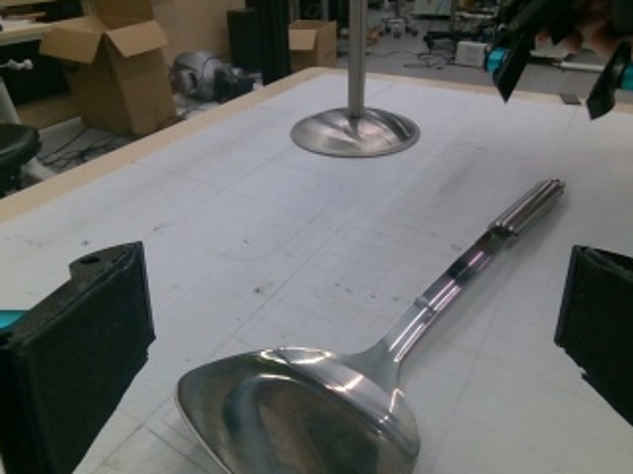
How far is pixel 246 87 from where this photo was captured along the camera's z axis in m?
2.36

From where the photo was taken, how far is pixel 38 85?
2186 mm

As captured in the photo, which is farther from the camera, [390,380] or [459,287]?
[459,287]

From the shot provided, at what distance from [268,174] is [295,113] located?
177 mm

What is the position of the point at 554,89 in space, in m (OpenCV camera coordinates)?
(1.395, -0.863, 2.517)

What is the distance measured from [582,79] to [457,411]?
312.3 cm

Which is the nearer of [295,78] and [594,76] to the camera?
[295,78]

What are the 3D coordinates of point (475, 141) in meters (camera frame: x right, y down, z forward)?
(0.175, -0.105, 0.473)

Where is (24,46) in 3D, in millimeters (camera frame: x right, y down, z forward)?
(-1441, -943, 2082)

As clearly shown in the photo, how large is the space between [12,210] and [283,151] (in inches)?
10.33

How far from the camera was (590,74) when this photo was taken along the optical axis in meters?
2.79

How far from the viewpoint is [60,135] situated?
2225 millimetres

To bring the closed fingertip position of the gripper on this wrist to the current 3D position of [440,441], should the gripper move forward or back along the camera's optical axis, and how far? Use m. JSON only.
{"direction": "forward", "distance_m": 0.083}

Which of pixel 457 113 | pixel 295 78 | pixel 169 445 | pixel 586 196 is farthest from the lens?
pixel 295 78

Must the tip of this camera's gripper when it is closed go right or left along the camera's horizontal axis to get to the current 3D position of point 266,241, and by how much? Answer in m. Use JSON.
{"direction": "left", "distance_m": 0.047}

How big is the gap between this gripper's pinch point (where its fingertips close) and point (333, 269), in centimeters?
18.7

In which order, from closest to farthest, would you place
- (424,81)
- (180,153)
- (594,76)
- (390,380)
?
(390,380) → (180,153) → (424,81) → (594,76)

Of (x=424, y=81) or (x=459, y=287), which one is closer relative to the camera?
(x=459, y=287)

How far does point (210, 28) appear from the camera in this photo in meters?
3.02

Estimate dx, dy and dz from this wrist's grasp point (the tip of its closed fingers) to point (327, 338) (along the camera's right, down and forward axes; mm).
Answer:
(-2, 51, 135)

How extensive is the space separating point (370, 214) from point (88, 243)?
0.23 meters

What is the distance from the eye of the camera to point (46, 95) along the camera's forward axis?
7.340 ft

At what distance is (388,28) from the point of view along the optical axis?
12.798 feet

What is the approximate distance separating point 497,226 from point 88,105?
239.9 centimetres

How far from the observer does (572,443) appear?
19.4 centimetres

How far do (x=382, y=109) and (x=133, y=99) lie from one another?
1842mm

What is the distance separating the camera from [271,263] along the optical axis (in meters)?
0.31
